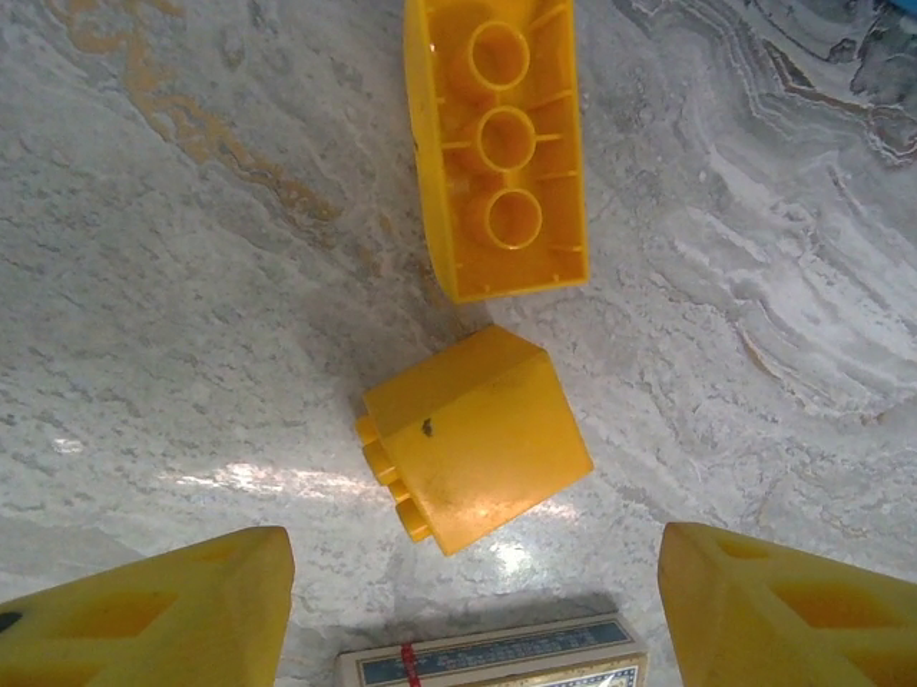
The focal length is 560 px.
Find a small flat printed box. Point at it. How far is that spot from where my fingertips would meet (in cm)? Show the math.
Where the fingertips would meet: pixel (473, 555), depth ≈ 9.3 cm
Small flat printed box: pixel (495, 659), depth ≈ 15.5 cm
Forward = object depth - fingertip depth = 15.5 - 9.3 = 6.2 cm
Right of the fingertips ≈ 0.7 cm
Down from the fingertips ≈ 5.3 cm
Total distance = sqrt(forward^2 + right^2 + down^2) = sqrt(6.2^2 + 0.7^2 + 5.3^2) = 8.2 cm
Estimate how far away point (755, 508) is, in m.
0.187
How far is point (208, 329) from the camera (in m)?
0.125
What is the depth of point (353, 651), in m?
0.153
